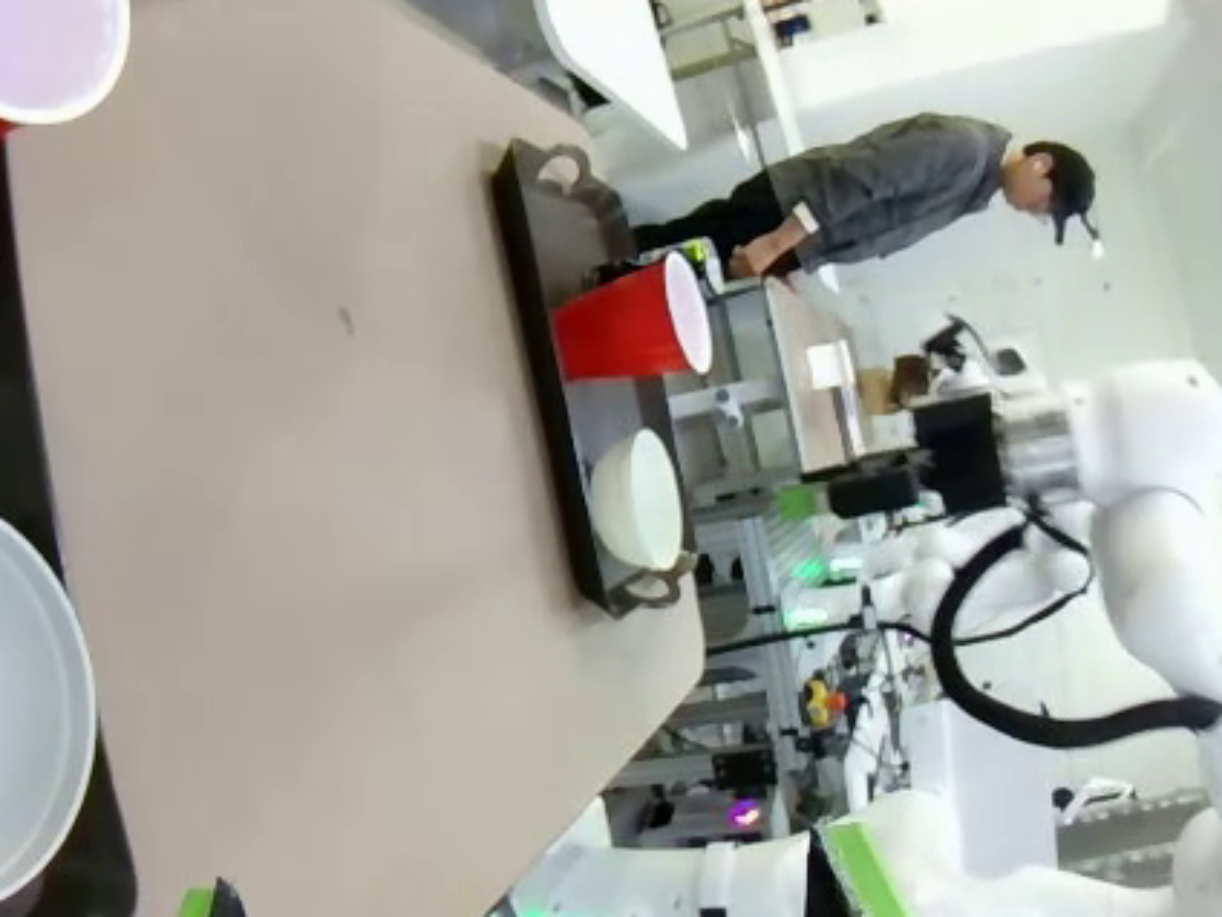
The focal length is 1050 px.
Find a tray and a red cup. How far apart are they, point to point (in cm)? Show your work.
Tray: pixel (560, 217), depth ≈ 87.8 cm
Red cup: pixel (644, 324), depth ≈ 80.8 cm
Offset in the image plane ≈ 11.9 cm
Depth offset = 87.8 − 80.8 = 7.0 cm
Total distance = √(offset in the image plane² + depth offset²) = √(11.9² + 7.0²) = 13.8 cm
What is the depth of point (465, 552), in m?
0.68
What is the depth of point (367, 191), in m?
0.65
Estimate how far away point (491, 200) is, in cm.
81.8
